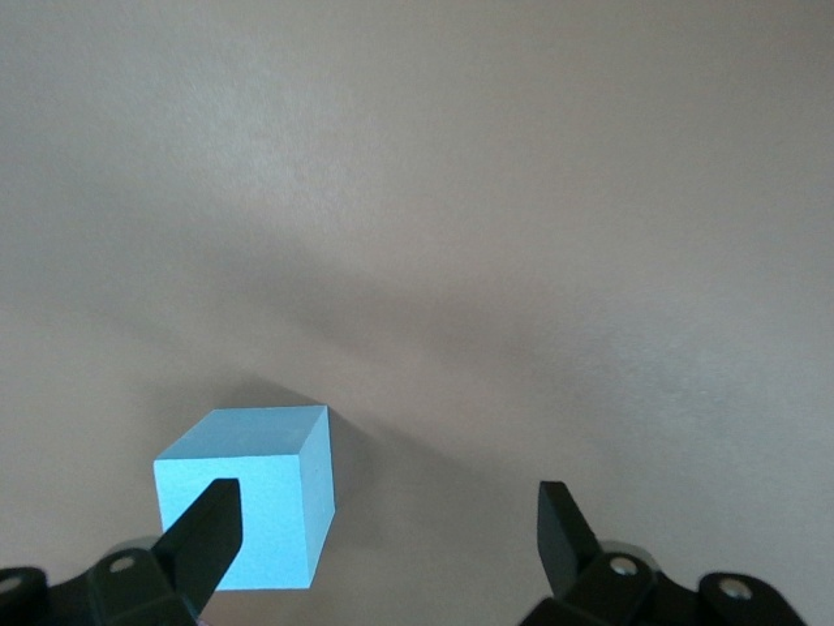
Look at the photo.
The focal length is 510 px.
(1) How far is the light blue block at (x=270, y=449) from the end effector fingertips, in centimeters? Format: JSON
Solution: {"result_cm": 6.9}
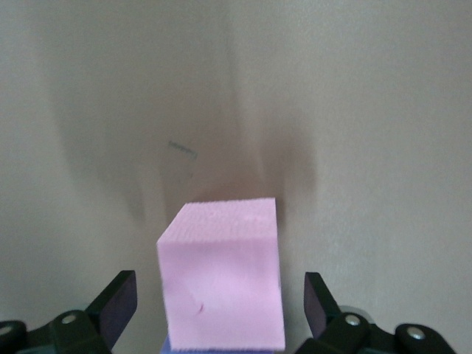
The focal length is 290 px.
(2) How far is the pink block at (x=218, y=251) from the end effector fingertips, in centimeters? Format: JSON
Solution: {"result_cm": 5.2}
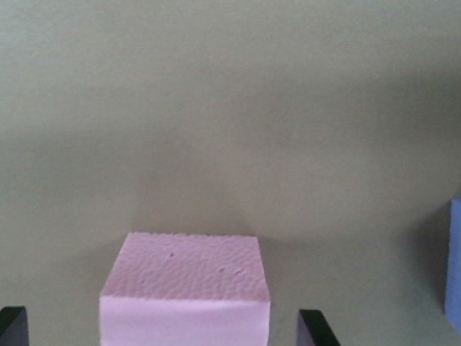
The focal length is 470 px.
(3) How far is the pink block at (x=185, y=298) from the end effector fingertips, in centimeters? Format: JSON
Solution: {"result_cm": 1.8}
